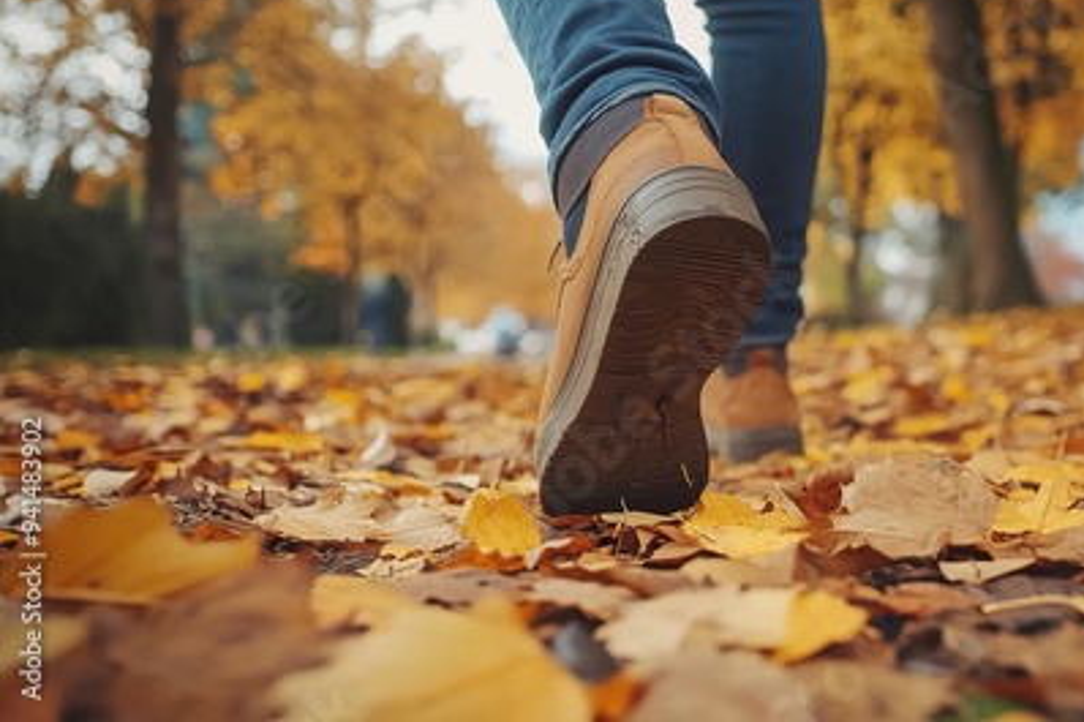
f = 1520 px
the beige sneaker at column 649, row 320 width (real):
11 centimetres
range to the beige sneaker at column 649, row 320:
92 centimetres
